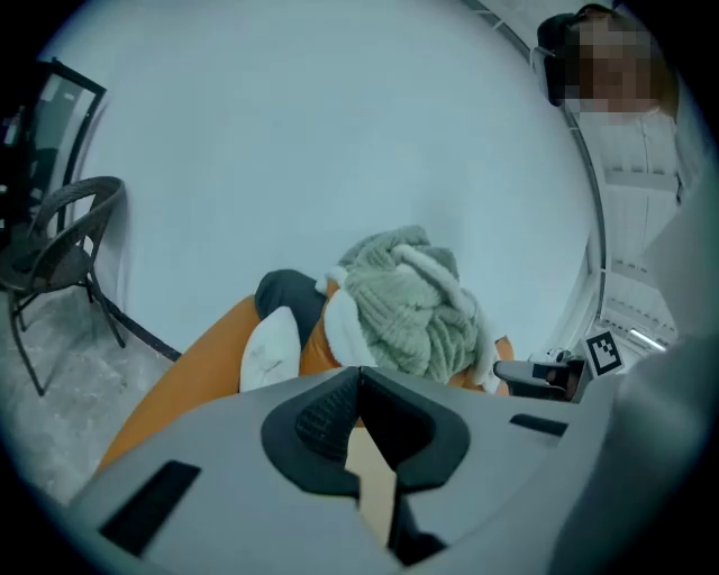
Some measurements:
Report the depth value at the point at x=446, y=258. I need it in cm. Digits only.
38.9
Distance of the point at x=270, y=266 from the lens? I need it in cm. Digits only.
50.7
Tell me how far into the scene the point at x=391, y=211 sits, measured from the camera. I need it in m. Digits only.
0.517
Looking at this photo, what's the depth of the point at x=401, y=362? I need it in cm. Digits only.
33.2
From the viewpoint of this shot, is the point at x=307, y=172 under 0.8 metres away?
Yes.
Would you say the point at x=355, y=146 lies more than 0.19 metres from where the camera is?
Yes.
